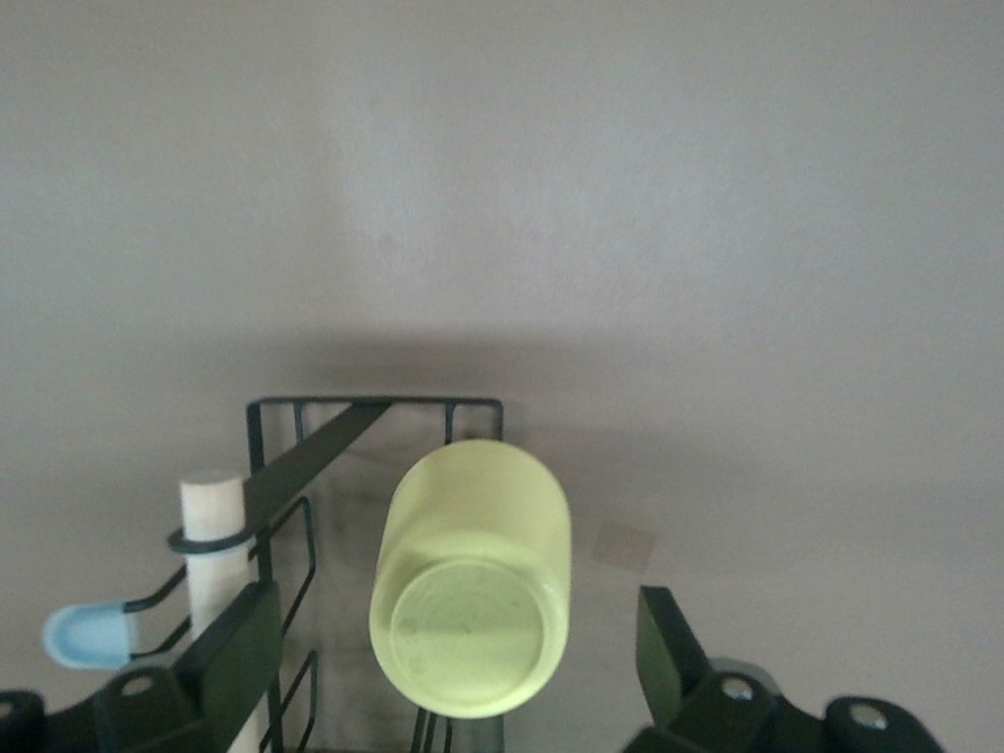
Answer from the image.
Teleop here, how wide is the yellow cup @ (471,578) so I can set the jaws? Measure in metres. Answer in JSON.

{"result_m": 0.056}

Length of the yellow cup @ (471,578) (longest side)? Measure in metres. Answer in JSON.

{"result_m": 0.096}

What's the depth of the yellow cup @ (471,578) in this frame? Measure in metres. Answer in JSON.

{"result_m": 0.163}

